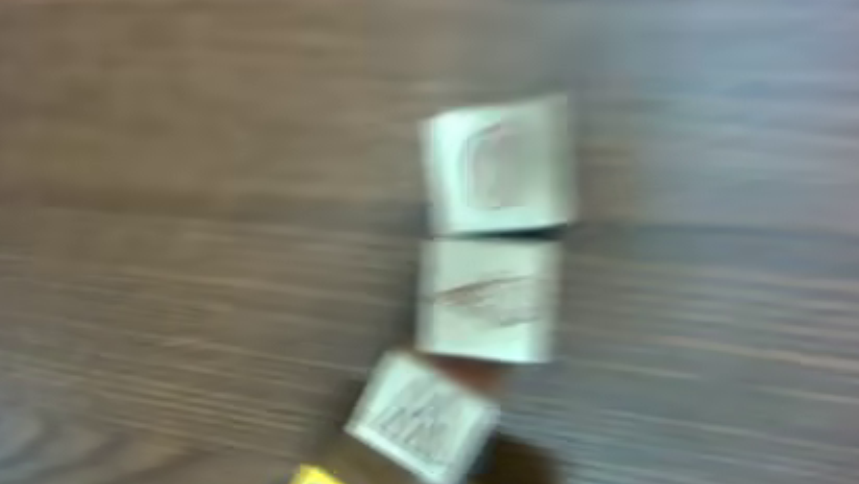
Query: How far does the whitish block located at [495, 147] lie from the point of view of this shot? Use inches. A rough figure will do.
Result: Roughly 6in from the viewpoint.
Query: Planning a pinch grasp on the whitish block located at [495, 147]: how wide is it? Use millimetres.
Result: Something like 34mm.
